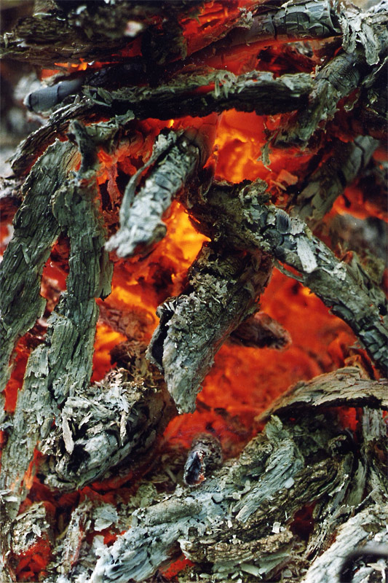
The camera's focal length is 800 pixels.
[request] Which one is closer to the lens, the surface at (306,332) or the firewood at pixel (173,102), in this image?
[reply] firewood at pixel (173,102)
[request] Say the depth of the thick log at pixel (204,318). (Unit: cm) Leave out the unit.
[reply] 91.9
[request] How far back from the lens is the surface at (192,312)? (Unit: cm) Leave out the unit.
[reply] 91.1
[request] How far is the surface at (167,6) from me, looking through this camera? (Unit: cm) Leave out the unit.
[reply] 83.4
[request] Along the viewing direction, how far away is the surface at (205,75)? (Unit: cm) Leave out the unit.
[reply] 87.3
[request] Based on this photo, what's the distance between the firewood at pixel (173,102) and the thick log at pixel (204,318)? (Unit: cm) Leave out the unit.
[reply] 24.5
